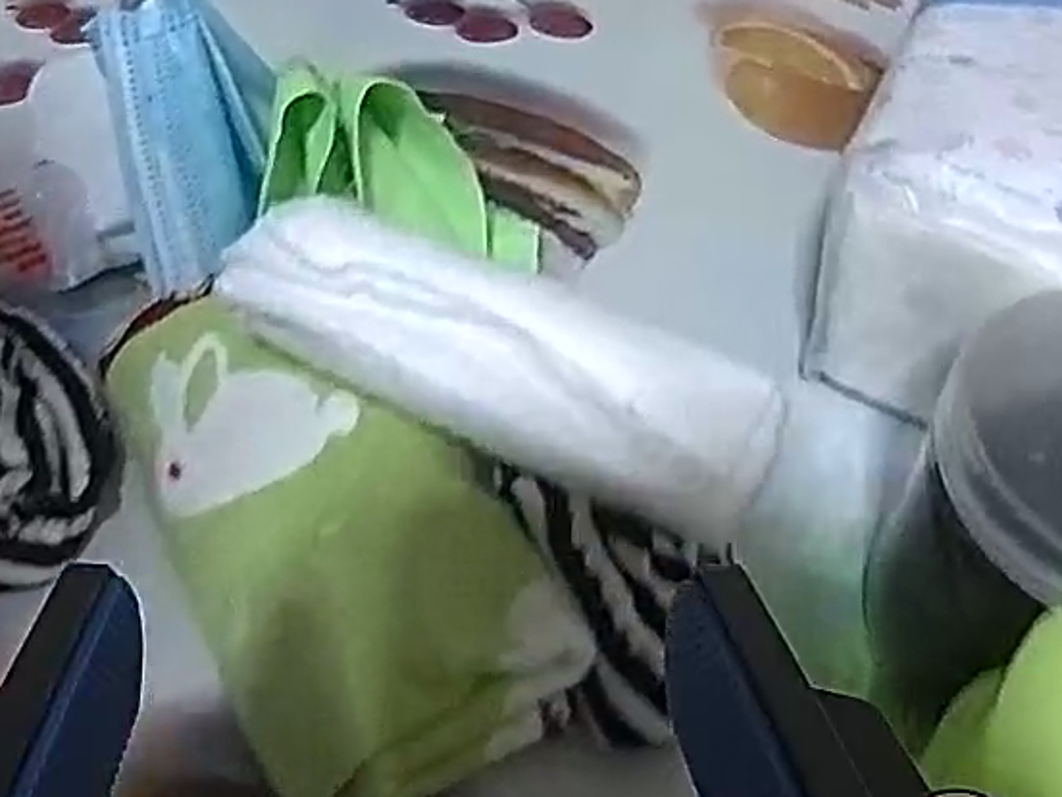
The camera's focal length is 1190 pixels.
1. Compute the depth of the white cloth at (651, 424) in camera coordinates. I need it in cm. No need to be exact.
19
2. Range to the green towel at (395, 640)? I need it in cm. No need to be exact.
19
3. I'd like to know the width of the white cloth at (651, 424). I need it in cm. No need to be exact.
3
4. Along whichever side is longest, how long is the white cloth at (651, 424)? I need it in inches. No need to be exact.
4
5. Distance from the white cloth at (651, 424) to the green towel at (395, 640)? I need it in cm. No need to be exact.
5
